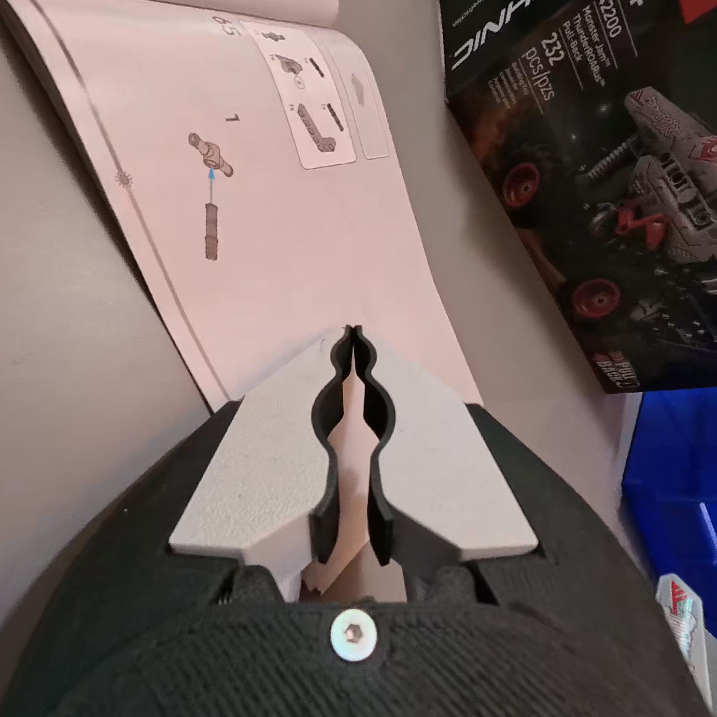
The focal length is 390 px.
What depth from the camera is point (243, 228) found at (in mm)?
131

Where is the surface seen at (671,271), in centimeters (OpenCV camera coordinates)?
(18.6, -5.2, 23.6)

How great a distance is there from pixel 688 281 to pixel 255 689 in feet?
0.969

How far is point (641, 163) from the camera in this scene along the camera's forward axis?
207mm

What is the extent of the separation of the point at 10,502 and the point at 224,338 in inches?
2.55

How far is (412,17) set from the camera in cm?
22.1

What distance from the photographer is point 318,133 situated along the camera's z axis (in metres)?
0.149

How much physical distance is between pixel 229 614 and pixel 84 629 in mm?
21

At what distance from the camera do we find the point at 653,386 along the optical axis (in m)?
0.302

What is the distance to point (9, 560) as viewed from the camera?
8.4cm

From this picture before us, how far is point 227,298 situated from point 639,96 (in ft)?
0.707

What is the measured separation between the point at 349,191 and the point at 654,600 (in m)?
0.155

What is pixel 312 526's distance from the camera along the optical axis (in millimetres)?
70

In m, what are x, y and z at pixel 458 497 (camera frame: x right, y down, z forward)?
(0.018, 0.026, 0.072)

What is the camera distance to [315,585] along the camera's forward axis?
13.1 centimetres

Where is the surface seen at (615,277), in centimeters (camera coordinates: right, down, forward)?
(16.6, -5.3, 25.6)

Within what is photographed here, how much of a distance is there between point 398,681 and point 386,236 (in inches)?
6.34

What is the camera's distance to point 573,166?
0.731 ft
